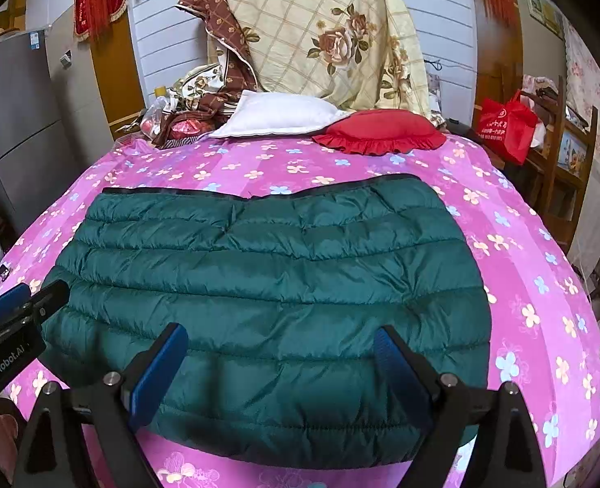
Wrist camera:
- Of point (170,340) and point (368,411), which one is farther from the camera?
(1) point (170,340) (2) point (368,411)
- (2) point (368,411)
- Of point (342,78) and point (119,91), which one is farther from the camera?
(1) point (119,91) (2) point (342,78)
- (1) point (119,91)
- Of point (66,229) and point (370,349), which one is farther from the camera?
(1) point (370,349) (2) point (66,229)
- (2) point (66,229)
